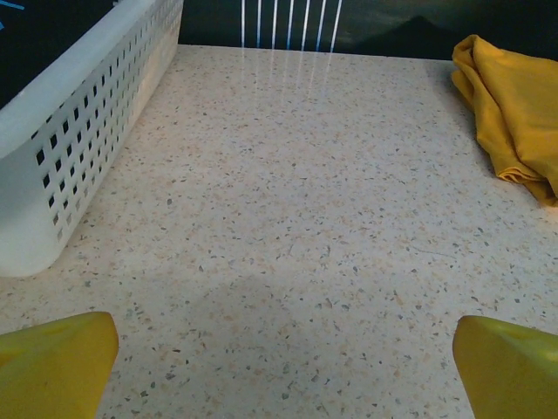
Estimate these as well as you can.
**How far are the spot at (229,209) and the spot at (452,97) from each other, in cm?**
The distance is about 27.7 cm.

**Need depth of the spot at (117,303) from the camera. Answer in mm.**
Roughly 175 mm.

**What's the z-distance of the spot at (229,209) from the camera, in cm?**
That's 22.4 cm.

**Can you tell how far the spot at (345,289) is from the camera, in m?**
Close to 0.191 m.

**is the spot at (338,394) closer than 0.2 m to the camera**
Yep

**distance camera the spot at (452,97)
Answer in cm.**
Looks like 35.3 cm.

